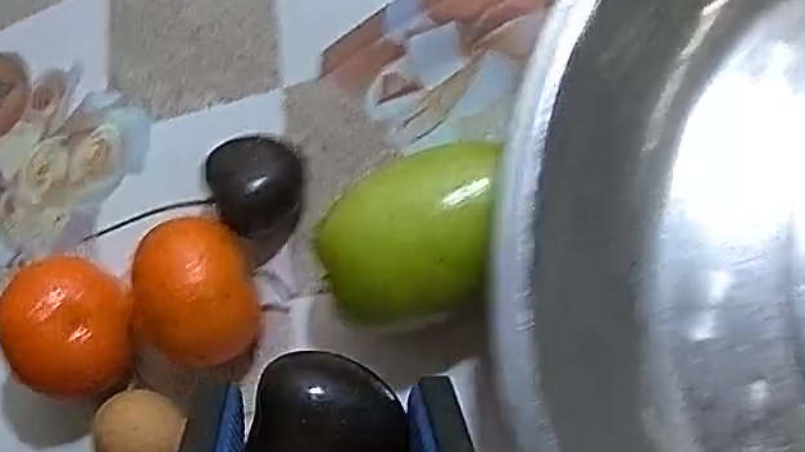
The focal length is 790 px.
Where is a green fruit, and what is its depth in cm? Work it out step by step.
Position in the image: (410, 232)
Edge pixels: (317, 262), (493, 218)
Size in pixels = sqrt((493 - 317)**2 + (262 - 218)**2) = 181 px
Actual size ~ 3.9 cm
Distance from the camera = focal length * actual size / size in pixels = 790 * 3.9 / 181 = 17.0 cm
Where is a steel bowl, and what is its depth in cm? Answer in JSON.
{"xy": [526, 153], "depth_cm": 15.2}
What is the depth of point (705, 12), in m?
0.165
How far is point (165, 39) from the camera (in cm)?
24.9
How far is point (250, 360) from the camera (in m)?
0.203
